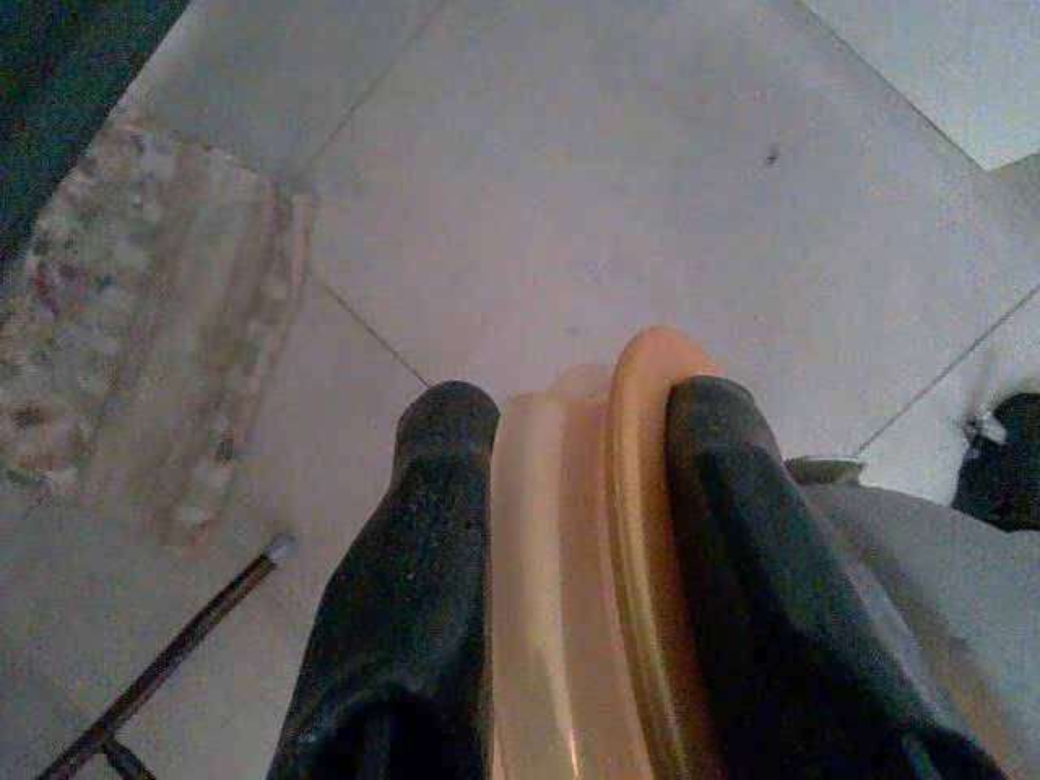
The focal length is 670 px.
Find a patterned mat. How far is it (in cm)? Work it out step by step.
Position in the image: (129, 324)
Edges: (75, 504), (203, 145)
Span in the image = sqrt((203 - 75)^2 + (504 - 145)^2) = 381 px
Physical span ≈ 38.8 cm
Distance = focal length * physical span / span in the image = 670 * 38.8 / 381 = 68.2 cm
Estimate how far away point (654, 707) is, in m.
0.06
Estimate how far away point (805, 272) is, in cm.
60.3
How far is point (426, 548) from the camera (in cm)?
6.3
